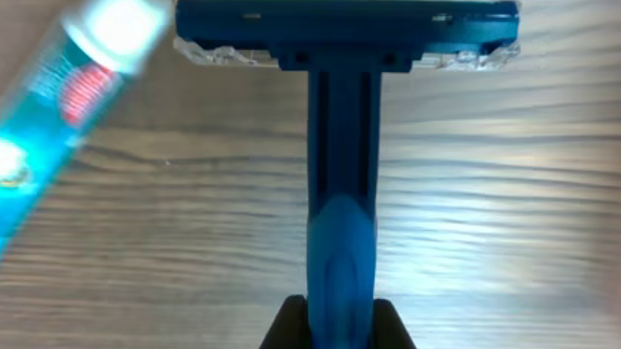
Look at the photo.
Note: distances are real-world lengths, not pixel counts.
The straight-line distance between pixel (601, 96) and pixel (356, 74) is 12.9 cm.
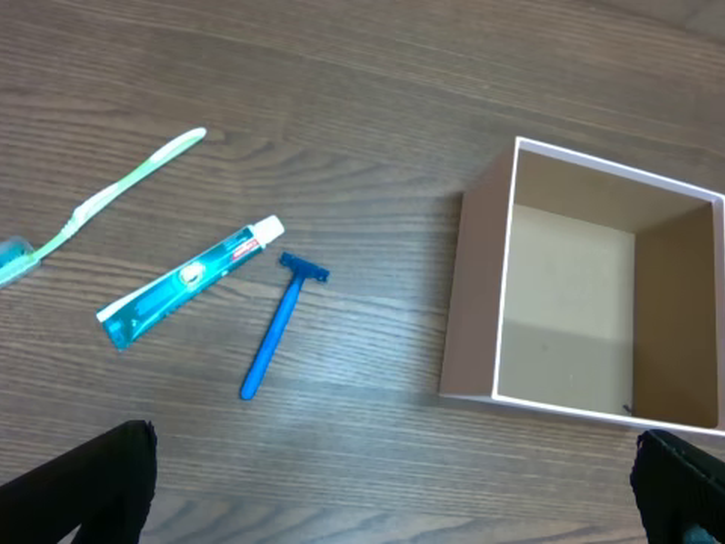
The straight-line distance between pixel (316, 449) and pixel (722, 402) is 29.9 cm.
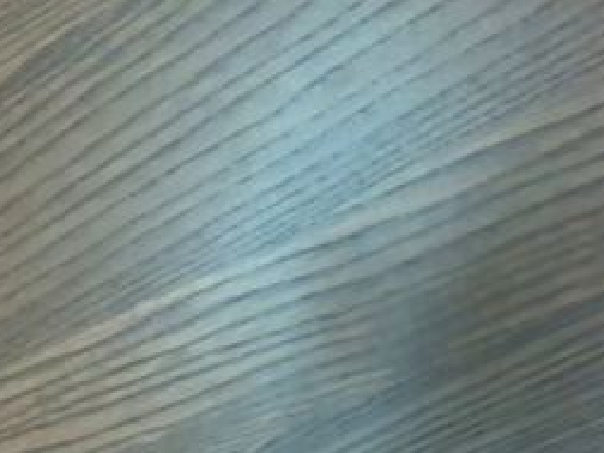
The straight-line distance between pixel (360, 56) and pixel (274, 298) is 10.3 cm.
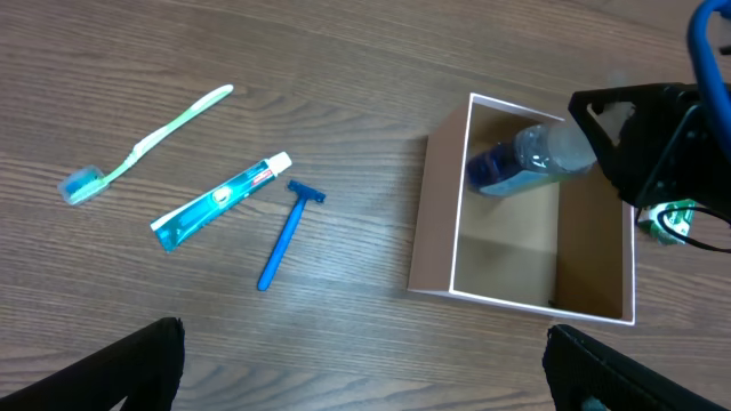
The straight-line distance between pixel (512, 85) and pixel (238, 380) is 47.2 cm.
